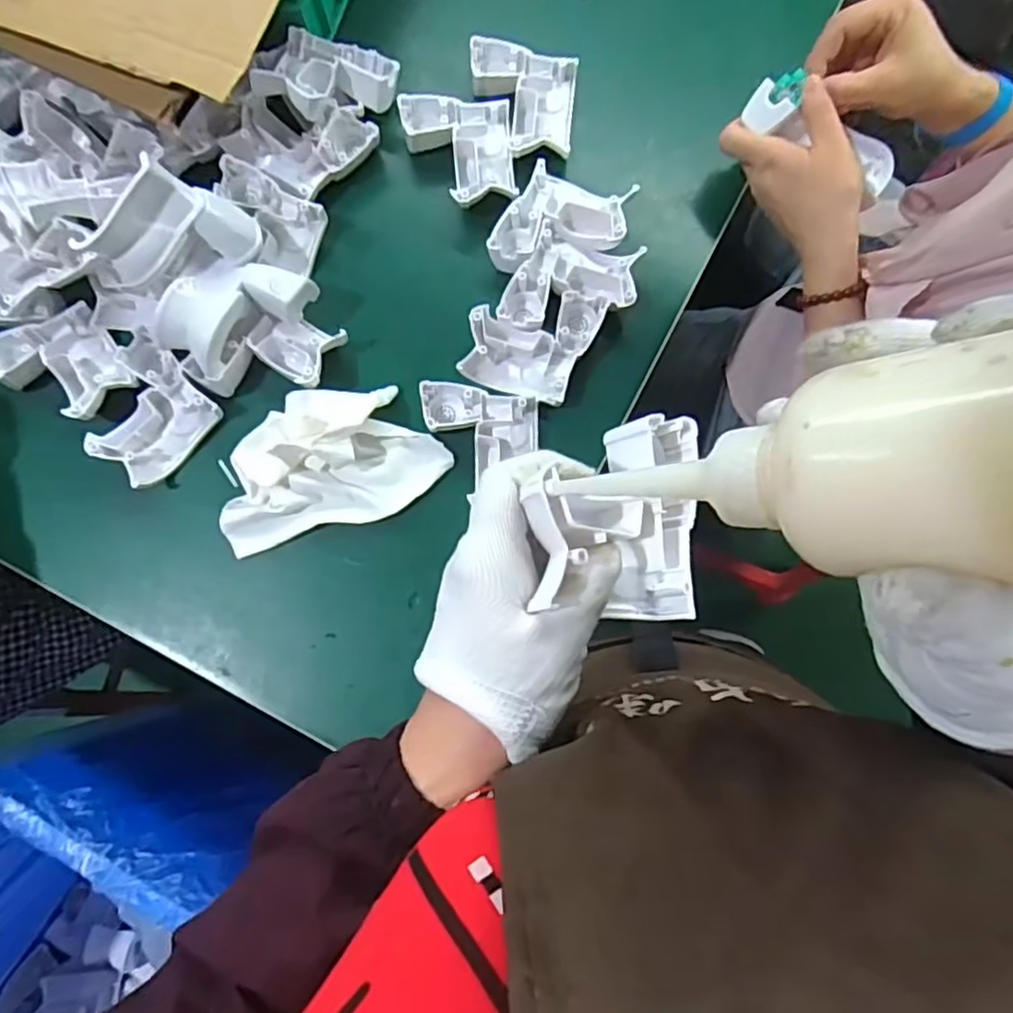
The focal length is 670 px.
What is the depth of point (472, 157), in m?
0.575
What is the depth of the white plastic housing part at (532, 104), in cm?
60.0
